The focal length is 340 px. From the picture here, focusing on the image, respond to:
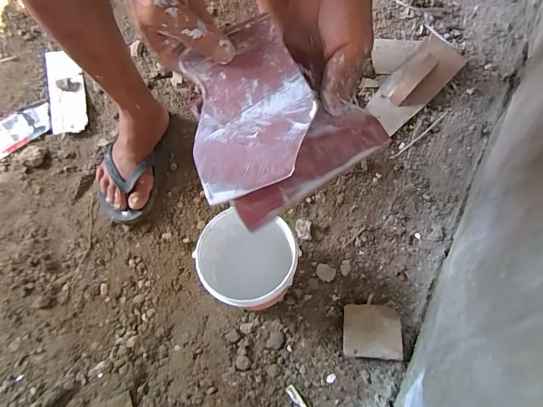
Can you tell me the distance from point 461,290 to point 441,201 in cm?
24.3

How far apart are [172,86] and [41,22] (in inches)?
13.64

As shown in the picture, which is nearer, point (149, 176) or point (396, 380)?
point (396, 380)

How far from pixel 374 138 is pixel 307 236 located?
36.1cm

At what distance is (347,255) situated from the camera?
2.198ft

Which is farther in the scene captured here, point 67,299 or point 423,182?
point 423,182

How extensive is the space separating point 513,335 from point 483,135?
0.533m

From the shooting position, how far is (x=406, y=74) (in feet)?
2.523

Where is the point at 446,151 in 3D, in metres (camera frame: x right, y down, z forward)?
(0.395, -0.117, 0.736)

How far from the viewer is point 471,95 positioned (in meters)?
0.783

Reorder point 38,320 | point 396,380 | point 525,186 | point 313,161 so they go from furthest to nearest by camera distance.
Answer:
point 38,320, point 396,380, point 525,186, point 313,161

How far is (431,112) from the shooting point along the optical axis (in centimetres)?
77.6

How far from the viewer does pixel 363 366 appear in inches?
23.40

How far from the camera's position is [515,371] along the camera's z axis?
0.313 metres

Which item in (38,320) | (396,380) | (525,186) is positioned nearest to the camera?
(525,186)

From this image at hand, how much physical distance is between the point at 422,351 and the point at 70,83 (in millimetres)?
919

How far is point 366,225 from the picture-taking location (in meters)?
0.692

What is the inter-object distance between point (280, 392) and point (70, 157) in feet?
2.132

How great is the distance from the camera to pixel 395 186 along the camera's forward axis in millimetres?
724

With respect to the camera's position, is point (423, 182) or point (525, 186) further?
point (423, 182)

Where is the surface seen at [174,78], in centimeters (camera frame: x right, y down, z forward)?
(-22.8, -29.6, 80.3)

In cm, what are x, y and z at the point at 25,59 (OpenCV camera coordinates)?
(-60.0, -35.3, 84.5)

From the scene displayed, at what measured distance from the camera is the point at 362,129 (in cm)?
33.3
